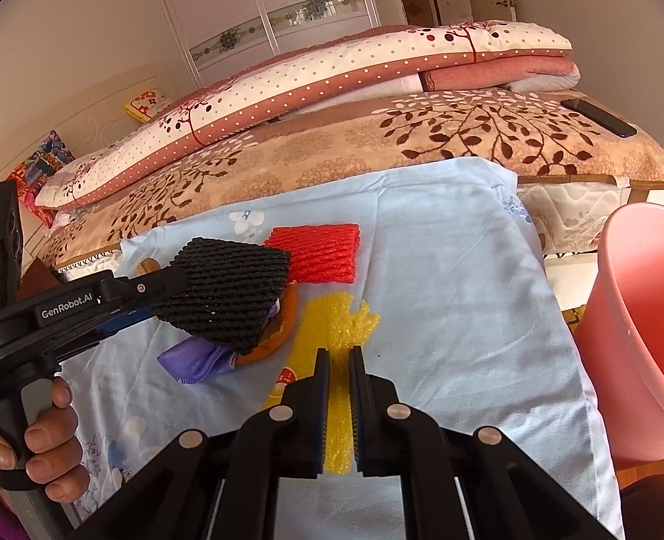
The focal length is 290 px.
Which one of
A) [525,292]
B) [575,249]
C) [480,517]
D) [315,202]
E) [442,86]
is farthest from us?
[442,86]

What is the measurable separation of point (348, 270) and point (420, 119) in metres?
0.306

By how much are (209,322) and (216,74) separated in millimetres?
2924

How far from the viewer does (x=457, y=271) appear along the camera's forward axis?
206mm

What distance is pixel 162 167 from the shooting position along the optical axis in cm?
64.8

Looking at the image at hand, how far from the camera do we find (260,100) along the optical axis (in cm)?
51.4

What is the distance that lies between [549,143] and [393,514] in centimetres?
43.8

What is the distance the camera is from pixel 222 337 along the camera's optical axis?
168 millimetres

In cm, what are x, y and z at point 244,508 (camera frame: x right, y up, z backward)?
(-1.9, -4.9, -4.3)

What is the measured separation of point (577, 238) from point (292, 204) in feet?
1.491

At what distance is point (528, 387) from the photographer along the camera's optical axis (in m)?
0.127

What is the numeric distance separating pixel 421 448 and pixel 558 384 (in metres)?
0.119

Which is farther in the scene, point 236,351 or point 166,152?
point 166,152

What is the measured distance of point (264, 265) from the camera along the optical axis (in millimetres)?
195

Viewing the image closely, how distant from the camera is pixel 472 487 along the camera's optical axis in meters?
0.054

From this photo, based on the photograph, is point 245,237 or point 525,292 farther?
point 245,237

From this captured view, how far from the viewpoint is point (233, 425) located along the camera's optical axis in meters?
0.165

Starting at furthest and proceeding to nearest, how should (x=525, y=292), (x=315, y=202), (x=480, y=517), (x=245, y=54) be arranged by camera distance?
(x=245, y=54) > (x=315, y=202) > (x=525, y=292) > (x=480, y=517)

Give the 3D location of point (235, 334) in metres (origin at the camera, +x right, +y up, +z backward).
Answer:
(-0.058, -0.038, -0.167)

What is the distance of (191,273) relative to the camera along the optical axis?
195mm

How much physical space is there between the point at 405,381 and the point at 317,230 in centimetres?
15.0

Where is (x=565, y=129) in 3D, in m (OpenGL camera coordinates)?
(0.343, 0.215, -0.292)

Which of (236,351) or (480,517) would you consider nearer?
(480,517)
